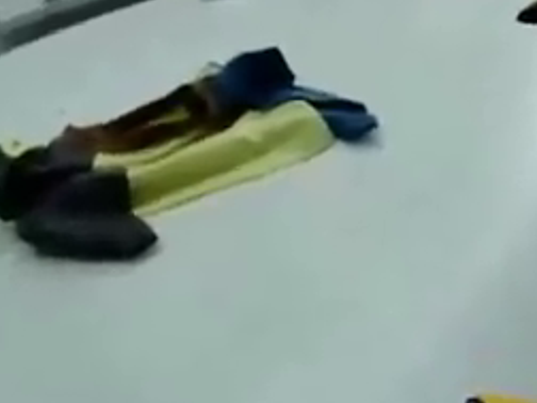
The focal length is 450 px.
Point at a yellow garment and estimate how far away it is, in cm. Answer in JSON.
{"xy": [197, 165], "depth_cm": 36.2}
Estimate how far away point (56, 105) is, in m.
0.585
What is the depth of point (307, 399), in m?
0.199
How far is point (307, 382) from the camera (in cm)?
20.6
